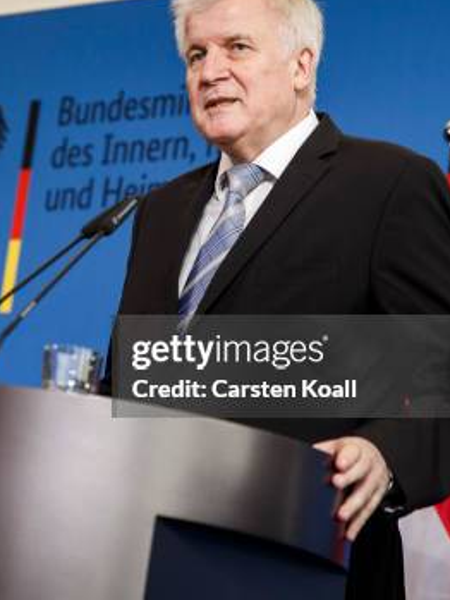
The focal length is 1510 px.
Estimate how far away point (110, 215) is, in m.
2.390
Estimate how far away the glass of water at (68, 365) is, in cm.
209.4
